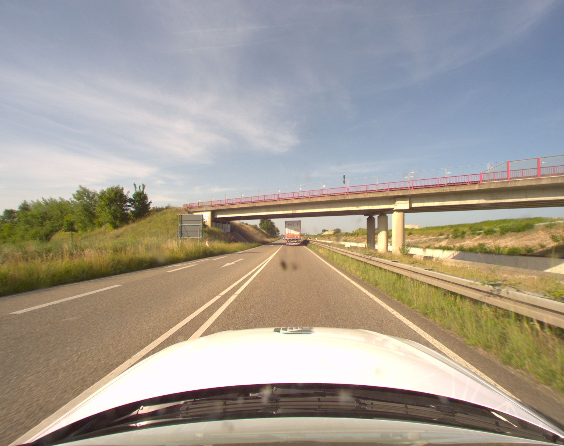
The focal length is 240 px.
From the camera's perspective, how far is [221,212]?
142ft

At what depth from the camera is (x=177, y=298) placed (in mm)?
6149

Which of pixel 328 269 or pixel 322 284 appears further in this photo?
pixel 328 269

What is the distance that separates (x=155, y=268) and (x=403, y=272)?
12.1 meters

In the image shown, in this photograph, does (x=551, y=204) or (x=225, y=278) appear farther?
(x=551, y=204)

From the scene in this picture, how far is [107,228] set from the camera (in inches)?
1715

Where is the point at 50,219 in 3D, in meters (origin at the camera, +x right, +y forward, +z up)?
(-53.31, 58.35, 0.61)

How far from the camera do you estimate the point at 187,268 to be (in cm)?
1246

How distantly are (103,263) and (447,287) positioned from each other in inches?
506

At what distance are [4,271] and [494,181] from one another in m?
32.6

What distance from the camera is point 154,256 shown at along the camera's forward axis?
14.3 metres

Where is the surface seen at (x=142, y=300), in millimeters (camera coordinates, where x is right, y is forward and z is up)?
(-3441, 6100, -1901)

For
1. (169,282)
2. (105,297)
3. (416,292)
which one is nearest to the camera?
(416,292)

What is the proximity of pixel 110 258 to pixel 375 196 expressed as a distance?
2558 cm

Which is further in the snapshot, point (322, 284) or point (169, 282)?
point (169, 282)

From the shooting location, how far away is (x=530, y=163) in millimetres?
21410

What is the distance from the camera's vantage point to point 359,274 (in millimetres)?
8845

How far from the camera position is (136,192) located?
4355cm

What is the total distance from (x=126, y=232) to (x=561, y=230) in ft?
242

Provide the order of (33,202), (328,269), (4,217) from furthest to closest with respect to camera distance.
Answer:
(4,217)
(33,202)
(328,269)

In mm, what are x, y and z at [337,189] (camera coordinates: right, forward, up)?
(7100, 30923, 4128)

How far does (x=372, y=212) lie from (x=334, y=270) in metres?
25.9

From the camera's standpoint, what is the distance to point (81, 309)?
542 cm
